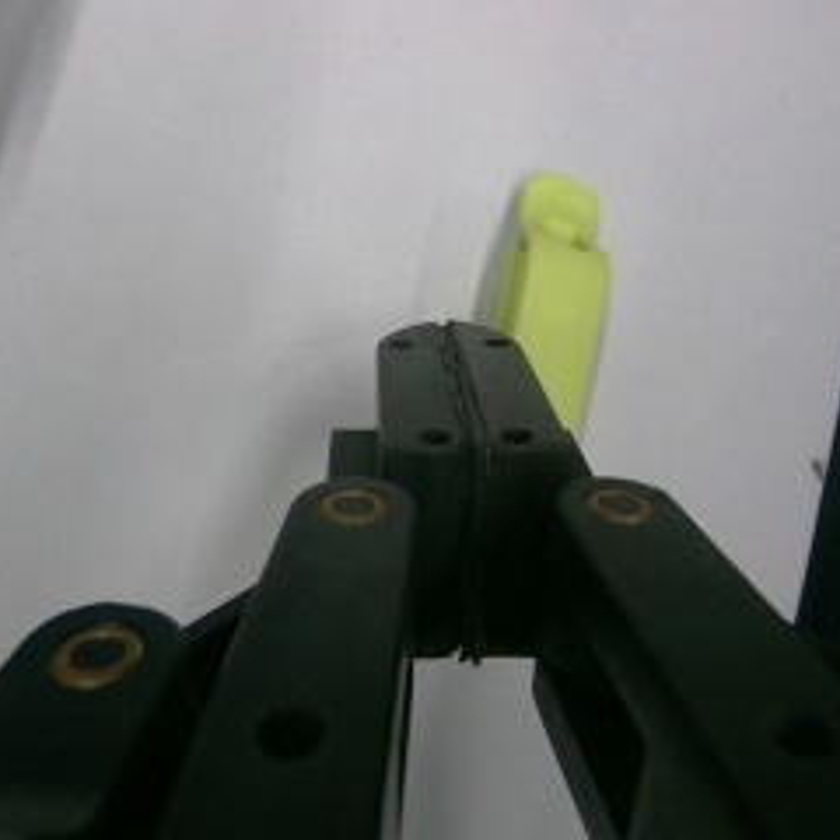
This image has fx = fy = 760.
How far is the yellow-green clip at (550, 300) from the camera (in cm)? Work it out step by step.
Physical span: about 1.6 cm
Opposite edges: (501, 291), (603, 311)
Apparent span = sqrt((603 - 501)^2 + (311 - 291)^2) = 104 px
Distance from the camera = focal length * physical span / apparent span = 760 * 1.6 / 104 = 11.7 cm
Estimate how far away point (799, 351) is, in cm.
12.9
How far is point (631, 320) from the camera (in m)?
0.125
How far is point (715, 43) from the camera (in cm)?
13.2
